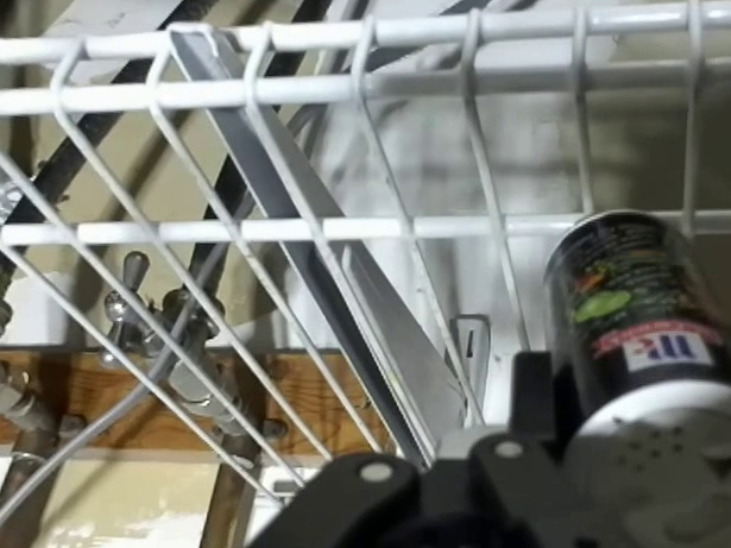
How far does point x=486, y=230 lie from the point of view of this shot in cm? roughly 23.6cm
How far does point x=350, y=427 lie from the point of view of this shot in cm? roughly 48.5cm
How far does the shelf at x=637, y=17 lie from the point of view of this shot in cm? roughly 19.1cm
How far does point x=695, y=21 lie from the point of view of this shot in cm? roughly 18.5cm
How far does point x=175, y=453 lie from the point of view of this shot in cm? roughly 51.1cm
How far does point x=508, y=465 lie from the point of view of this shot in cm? roughly 11.9cm
